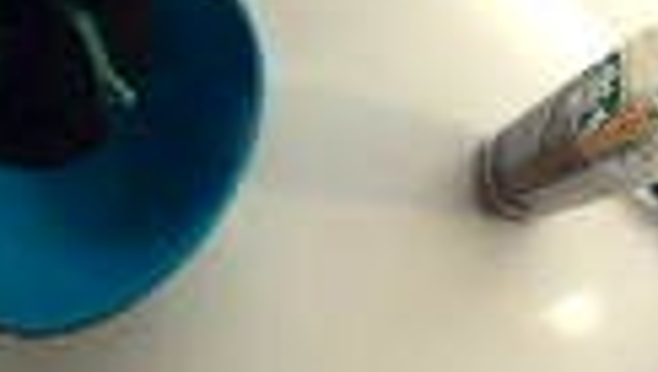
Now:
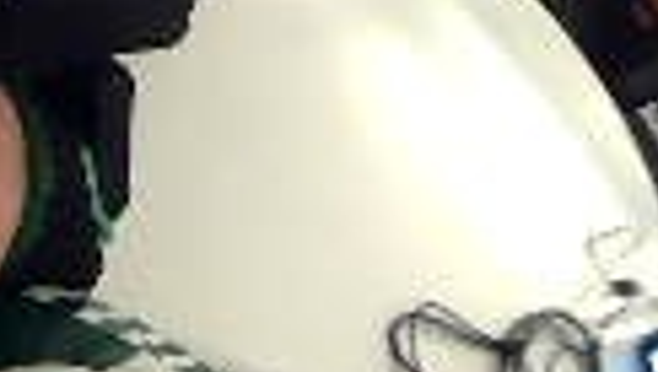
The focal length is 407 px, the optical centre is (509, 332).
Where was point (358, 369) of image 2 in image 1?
hidden
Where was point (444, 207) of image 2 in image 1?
[604, 5]
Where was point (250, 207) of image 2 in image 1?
out of view
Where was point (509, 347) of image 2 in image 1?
out of view
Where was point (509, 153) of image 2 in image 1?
out of view
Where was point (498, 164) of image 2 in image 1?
out of view
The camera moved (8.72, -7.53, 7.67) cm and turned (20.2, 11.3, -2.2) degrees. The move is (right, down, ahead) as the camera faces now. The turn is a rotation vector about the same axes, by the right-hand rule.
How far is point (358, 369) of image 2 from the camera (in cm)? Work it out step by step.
Match in image 1: hidden, so can't triangulate
Depth ≈ 27.0 cm
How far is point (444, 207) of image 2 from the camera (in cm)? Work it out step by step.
Match in image 1: (604, 5)
Lens distortion: too large to triangulate
Depth ≈ 36.0 cm
